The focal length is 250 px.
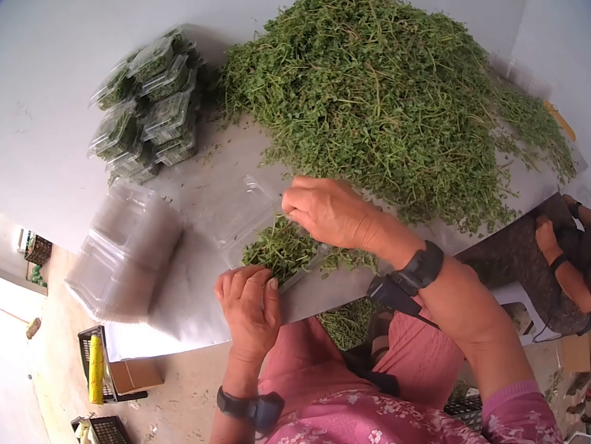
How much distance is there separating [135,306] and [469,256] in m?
1.013

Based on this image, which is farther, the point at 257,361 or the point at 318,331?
the point at 318,331

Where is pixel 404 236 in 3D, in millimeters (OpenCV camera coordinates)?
(121, 15, 258)

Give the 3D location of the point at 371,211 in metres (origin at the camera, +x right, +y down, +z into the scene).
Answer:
(0.085, -0.013, 0.271)

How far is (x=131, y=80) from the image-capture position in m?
0.440

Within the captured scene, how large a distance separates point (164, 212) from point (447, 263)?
42.5 centimetres

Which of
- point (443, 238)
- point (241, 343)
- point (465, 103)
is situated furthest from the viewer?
point (465, 103)

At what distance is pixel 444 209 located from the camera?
1.254 ft

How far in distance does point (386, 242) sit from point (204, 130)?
0.544m

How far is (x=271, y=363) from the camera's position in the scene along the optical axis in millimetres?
489

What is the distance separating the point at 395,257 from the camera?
0.256 meters

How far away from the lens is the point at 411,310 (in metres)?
0.273

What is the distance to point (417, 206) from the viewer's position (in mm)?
393

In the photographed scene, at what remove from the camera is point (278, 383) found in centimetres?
41.2

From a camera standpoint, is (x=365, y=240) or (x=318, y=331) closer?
(x=365, y=240)

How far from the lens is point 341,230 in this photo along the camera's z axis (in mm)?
269

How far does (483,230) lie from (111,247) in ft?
2.118

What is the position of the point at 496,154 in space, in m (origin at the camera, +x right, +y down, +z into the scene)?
(0.476, -0.169, 0.432)

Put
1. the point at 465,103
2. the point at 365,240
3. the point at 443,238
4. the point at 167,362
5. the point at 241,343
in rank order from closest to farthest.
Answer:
the point at 365,240
the point at 241,343
the point at 443,238
the point at 465,103
the point at 167,362

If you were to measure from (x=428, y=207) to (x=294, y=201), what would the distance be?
0.837ft

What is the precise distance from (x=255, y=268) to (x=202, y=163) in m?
0.329

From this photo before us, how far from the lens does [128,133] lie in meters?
0.443
